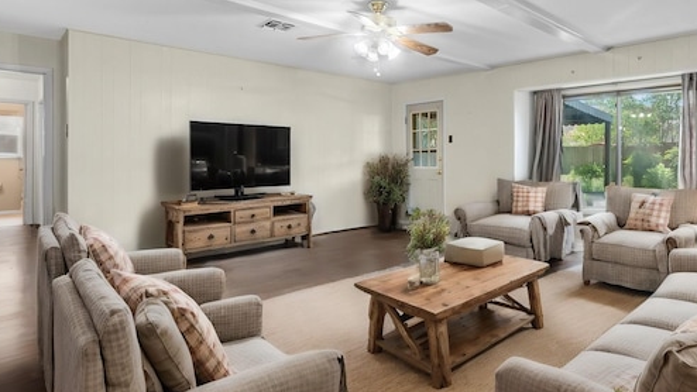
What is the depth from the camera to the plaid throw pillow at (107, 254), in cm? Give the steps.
Opposite edges: (80, 226), (135, 272)
Physical size across the view ~ 35.5 cm
Size in the image = sqrt((135 - 80)**2 + (272 - 226)**2) = 72 px
Focal length ~ 430 px
Distance from the camera = focal length * physical size / size in the image = 430 * 35.5 / 72 = 212.0 cm
